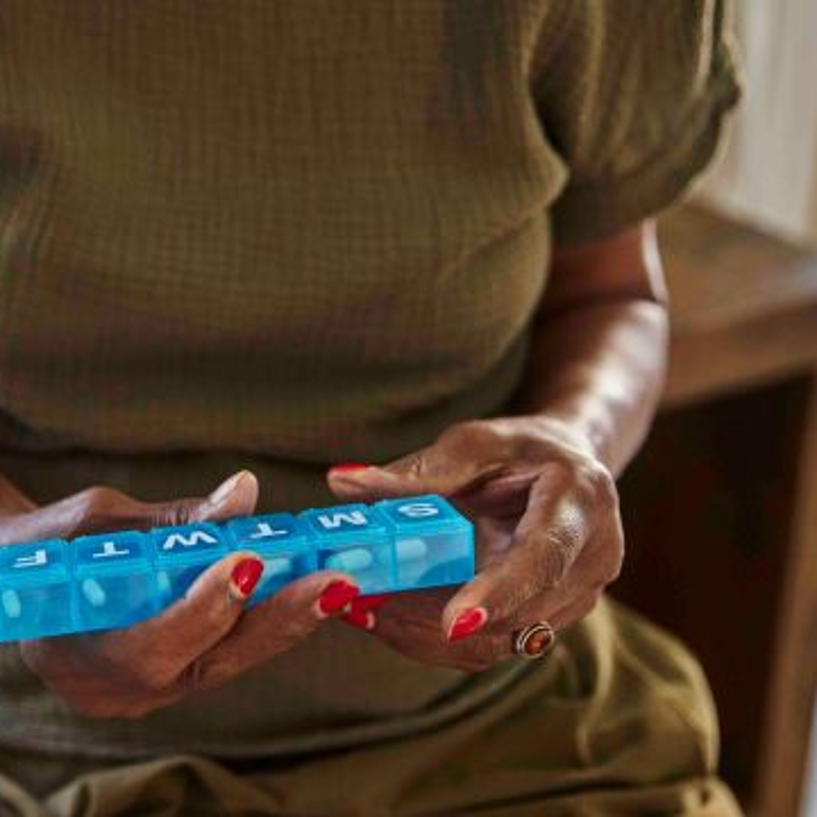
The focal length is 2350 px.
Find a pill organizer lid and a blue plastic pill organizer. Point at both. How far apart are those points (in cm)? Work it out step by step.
Pill organizer lid: pixel (341, 520), depth ≈ 83.9 cm
Blue plastic pill organizer: pixel (175, 566), depth ≈ 81.7 cm
Offset in the image plane ≈ 6.1 cm
Depth offset = 83.9 - 81.7 = 2.2 cm
Straight-line distance = √(offset in the image plane² + depth offset²) = √(6.1² + 2.2²) = 6.5 cm
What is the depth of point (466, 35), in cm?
95.9
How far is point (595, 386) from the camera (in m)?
1.028
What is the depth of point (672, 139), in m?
1.031
